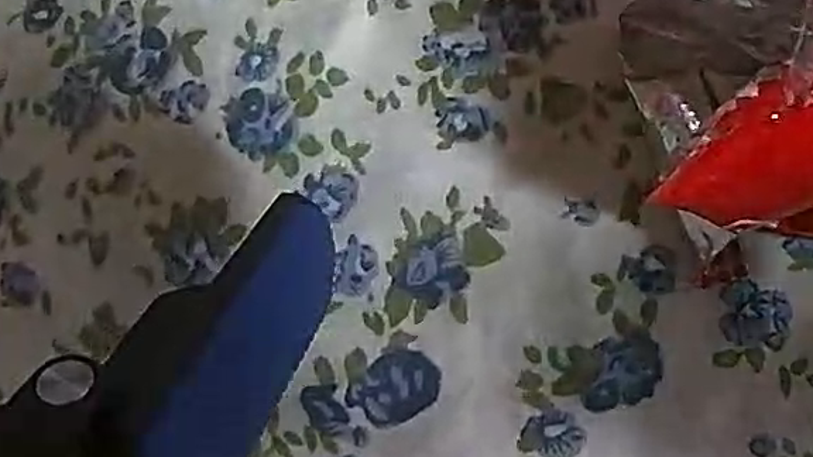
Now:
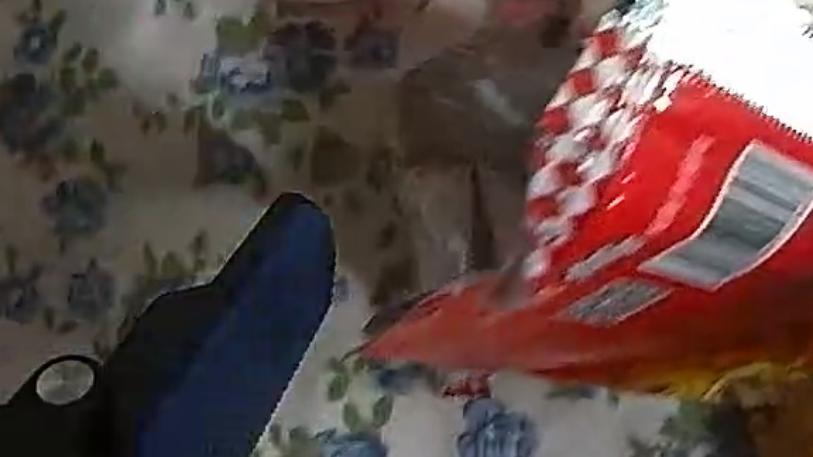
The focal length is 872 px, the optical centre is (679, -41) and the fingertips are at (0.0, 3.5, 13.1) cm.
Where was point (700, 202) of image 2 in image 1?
out of view
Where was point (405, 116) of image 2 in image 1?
[626, 45]
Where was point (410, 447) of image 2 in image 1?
[679, 340]
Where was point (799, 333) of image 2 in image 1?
out of view
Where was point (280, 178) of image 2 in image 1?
[516, 126]
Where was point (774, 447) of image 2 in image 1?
out of view
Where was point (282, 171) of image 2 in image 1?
[518, 119]
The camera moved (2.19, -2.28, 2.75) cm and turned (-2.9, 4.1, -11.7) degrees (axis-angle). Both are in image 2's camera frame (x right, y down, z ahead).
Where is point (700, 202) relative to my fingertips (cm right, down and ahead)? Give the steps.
Match in image 1: out of view, so can't triangulate
Depth by eye ≈ 8.8 cm
Right of the camera = (x - centre x) · depth / focal length = (700 - 679) · 8.8 / 872 = 0.2 cm
Down from the camera = (y - centre y) · depth / focal length = (202 - (-41)) · 8.8 / 872 = 2.5 cm
Offset = (right, down, depth) - fingertips = (0.2, 2.5, 8.8) - (0.0, 3.5, 13.1) = (0.2, -1.0, -4.3) cm
If I closed now, would that point be between the fingertips? no
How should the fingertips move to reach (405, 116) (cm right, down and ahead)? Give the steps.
Match in image 1: (626, 45)
Lens distortion: too large to triangulate
Depth by eye ≈ 14.8 cm
Right of the camera ≈ -4.9 cm
Down from the camera ≈ 2.8 cm
Offset = (right, down, depth) - fingertips = (-4.9, 2.8, 14.8) - (0.0, 3.5, 13.1) = (-4.9, -0.7, 1.7) cm
If I closed now, would that point be between the fingertips? no
